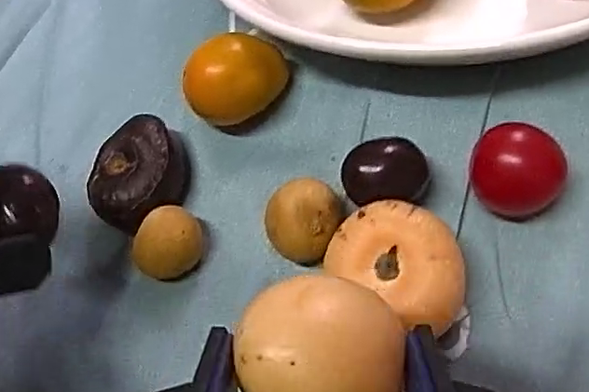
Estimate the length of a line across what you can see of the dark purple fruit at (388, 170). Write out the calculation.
Actual span: about 2.9 cm
Endpoints: (340, 173), (428, 168)
Span in pixels = sqrt((428 - 340)^2 + (173 - 168)^2) = 88 px
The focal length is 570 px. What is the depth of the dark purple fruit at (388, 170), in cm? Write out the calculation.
Depth = focal length * actual span / span in pixels = 570 * 2.9 / 88 = 18.8 cm
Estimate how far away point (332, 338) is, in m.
0.103
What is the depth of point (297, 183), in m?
0.193
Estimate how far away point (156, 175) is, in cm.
21.6
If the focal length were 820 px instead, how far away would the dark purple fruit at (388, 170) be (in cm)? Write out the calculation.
Depth = focal length * actual span / span in pixels = 820 * 2.9 / 88 = 27.0 cm
